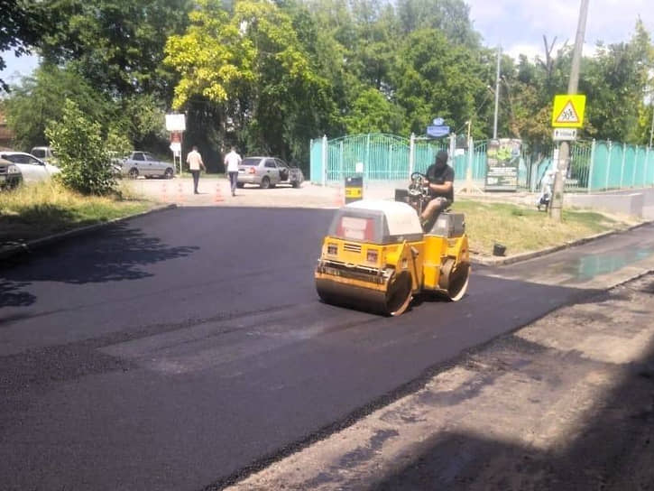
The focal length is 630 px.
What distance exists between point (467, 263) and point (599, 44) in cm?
3641

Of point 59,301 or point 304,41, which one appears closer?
point 59,301

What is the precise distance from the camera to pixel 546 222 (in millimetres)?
17870

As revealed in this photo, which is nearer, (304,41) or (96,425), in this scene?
(96,425)

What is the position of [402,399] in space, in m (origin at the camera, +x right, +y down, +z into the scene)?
(0.64, 1.30, 5.32)

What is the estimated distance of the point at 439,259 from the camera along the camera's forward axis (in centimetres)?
856

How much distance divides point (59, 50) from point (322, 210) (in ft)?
97.0

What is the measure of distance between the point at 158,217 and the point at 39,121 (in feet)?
88.6

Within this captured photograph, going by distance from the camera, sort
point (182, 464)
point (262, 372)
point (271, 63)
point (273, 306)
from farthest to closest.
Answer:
point (271, 63), point (273, 306), point (262, 372), point (182, 464)

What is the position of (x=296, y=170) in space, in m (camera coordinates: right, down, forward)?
(-1.57, -3.87, 32.46)

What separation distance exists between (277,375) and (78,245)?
7.75 metres

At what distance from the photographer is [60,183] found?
17005mm

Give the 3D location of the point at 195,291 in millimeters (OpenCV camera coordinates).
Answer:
(-1815, 641, 8729)

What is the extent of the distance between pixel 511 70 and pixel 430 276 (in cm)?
5394

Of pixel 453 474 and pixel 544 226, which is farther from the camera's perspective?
pixel 544 226

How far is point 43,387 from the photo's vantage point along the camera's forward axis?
513 centimetres

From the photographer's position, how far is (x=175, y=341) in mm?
6498

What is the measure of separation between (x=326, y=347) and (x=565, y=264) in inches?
325

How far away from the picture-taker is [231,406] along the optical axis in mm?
4944

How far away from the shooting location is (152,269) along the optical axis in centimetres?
1014

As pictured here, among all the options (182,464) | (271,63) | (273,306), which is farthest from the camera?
(271,63)

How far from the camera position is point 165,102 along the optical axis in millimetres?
43844

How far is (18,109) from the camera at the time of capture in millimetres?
38918
